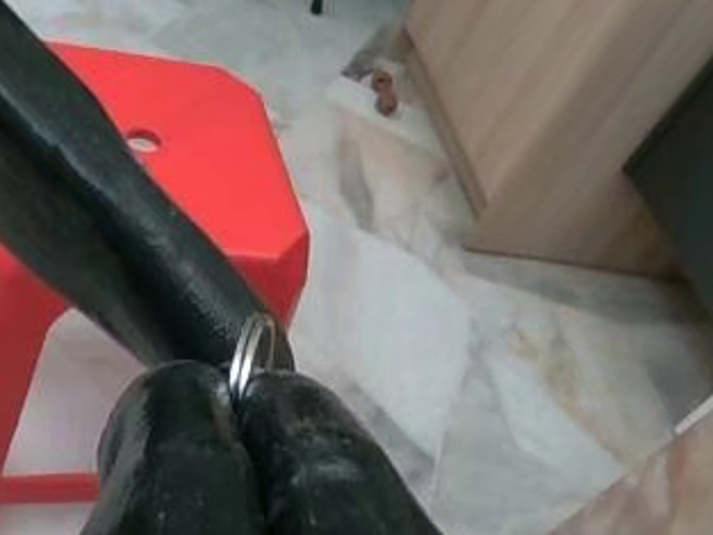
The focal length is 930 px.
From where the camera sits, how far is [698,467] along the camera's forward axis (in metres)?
0.523

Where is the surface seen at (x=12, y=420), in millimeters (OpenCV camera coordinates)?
(-303, 133, 763)

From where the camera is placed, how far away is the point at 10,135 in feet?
0.371

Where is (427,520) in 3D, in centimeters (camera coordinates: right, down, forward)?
(0.5, 2.0, 7.0)

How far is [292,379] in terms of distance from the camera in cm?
9.4

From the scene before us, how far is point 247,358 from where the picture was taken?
0.329ft

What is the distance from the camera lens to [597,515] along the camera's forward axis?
57.5 cm

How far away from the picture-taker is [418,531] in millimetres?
67

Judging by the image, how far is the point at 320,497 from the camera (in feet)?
0.218

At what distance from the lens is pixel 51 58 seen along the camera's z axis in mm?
120

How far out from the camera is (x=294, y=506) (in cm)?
6.6

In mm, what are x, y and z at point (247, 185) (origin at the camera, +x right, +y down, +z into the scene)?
(-95, -69, 786)
